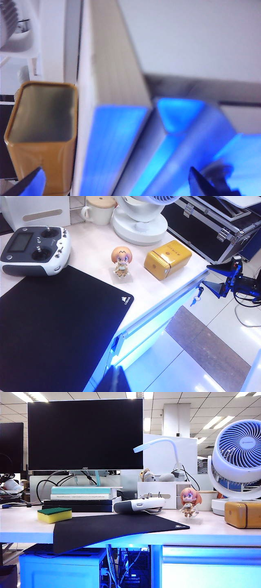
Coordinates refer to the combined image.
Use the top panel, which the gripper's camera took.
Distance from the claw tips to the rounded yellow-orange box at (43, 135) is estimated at 10.6 centimeters.
